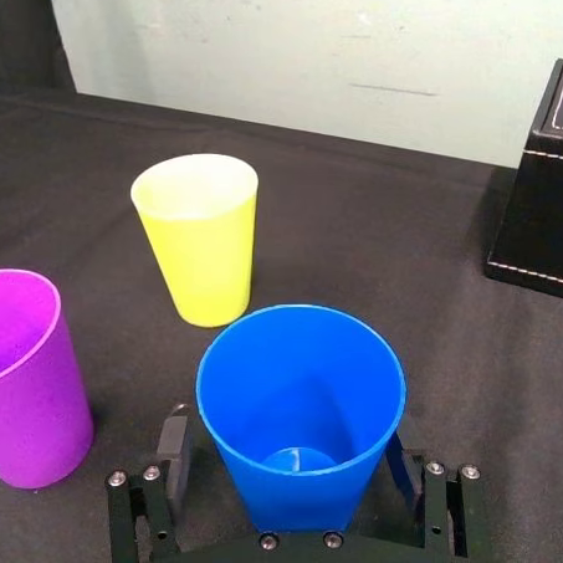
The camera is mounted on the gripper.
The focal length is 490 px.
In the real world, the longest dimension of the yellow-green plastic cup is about 9.5 centimeters.
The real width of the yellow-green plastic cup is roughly 5.4 centimeters.
